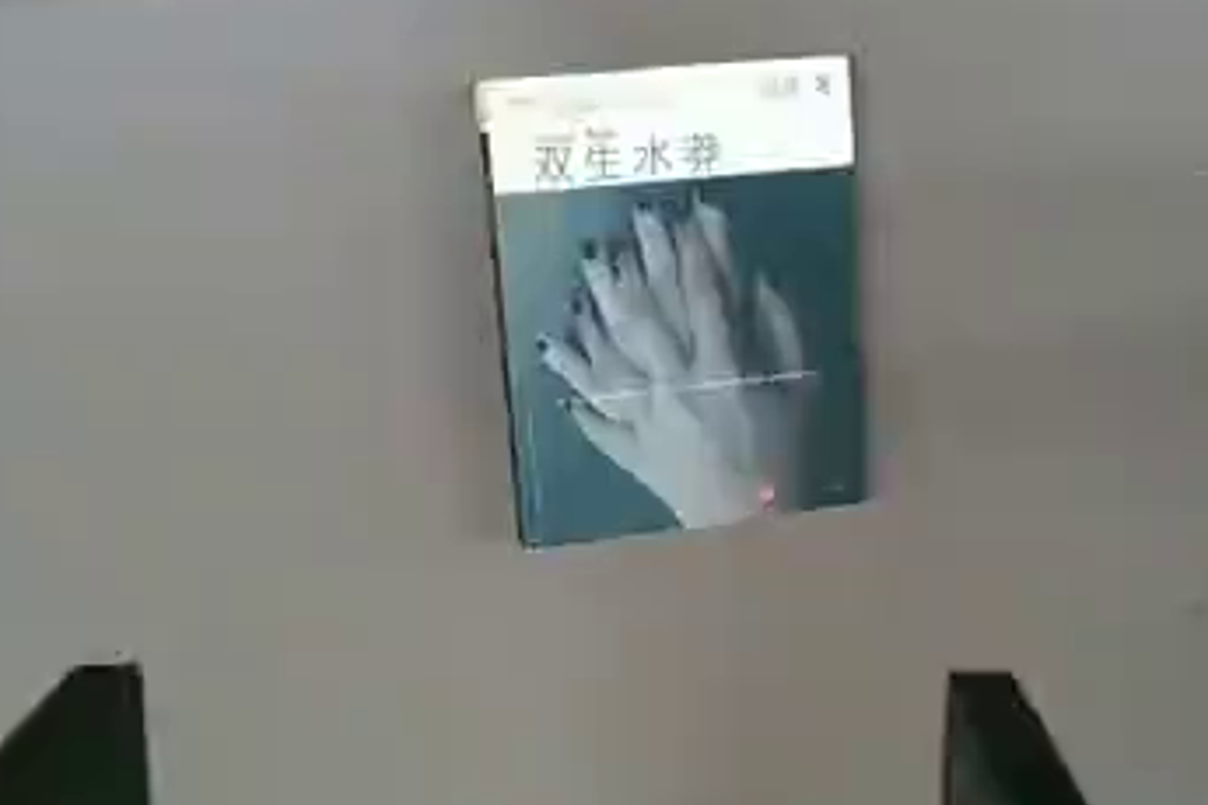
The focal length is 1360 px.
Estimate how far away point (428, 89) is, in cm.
62.8
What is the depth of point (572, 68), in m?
0.625
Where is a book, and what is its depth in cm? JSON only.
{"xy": [670, 204], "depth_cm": 60.8}
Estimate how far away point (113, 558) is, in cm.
66.6
